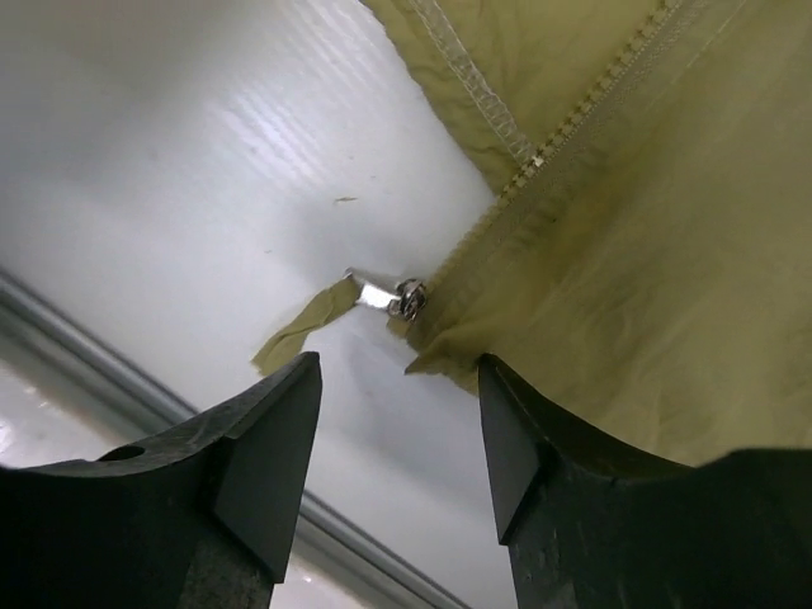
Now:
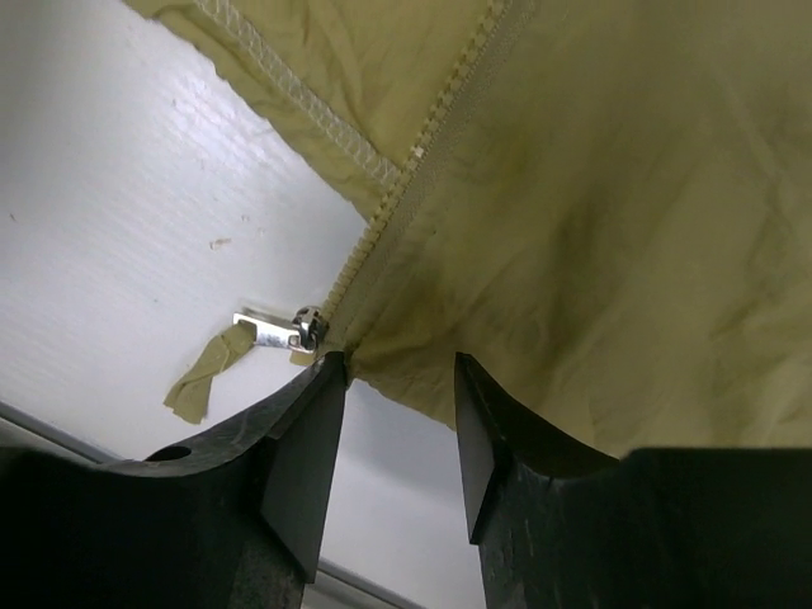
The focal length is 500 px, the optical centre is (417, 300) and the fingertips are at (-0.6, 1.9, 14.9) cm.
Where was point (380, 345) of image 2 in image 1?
[471, 326]
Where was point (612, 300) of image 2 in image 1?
[702, 295]
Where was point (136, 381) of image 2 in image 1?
[235, 329]
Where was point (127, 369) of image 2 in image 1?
[227, 318]
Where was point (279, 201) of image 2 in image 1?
[413, 165]
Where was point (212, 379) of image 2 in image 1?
[307, 336]
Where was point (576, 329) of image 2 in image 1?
[662, 322]
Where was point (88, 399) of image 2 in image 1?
[182, 345]
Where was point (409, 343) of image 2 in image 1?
[500, 326]
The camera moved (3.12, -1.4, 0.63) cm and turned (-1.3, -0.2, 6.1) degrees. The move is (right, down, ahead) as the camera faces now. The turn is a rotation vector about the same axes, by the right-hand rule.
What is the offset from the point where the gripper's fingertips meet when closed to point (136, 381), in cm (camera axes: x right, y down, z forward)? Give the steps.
Same point in image 1: (235, 329)
Lens distortion: small
With the camera's turn undone = (235, 329) rotated by (1.3, 0.2, -6.1) degrees = (241, 337)
Shift in x = 241 - 136 = 105 px
Pixels from centre = 241 - 417 = -176 px
Depth = (focal length · move right - pixels from centre · move ahead) / shift = (500 · 3.12 - (-176) · 0.63) / 105 = (1560 - (-110.88)) / 105 = 1670.88 / 105 = 15.9 cm
Right of the camera = (x - centre x) · depth / focal length = (136 - 417) · 15.9 / 500 = -8.9 cm
Down from the camera = (y - centre y) · depth / focal length = (381 - 300) · 15.9 / 500 = 2.6 cm
From the fingertips = (right, down, depth) - fingertips = (-8.9, 2.6, 15.9) - (-0.6, 1.9, 14.9) = (-8.3, 0.7, 1.0) cm
Would the fingertips close on that exact spot? no
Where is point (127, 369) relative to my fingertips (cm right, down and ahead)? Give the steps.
Same point in image 1: (227, 318)
Lens distortion: small
With the camera's turn undone = (227, 318) rotated by (1.3, 0.2, -6.1) degrees = (232, 327)
Shift in x = 232 - 127 = 105 px
Pixels from centre = 232 - 417 = -185 px
Depth = (focal length · move right - pixels from centre · move ahead) / shift = (500 · 3.12 - (-185) · 0.63) / 105 = (1560 - (-116.55)) / 105 = 1676.55 / 105 = 16.0 cm
Right of the camera = (x - centre x) · depth / focal length = (127 - 417) · 16.0 / 500 = -9.3 cm
Down from the camera = (y - centre y) · depth / focal length = (369 - 300) · 16.0 / 500 = 2.2 cm
From the fingertips = (right, down, depth) - fingertips = (-9.3, 2.2, 16.0) - (-0.6, 1.9, 14.9) = (-8.7, 0.3, 1.1) cm
Would the fingertips close on that exact spot? no
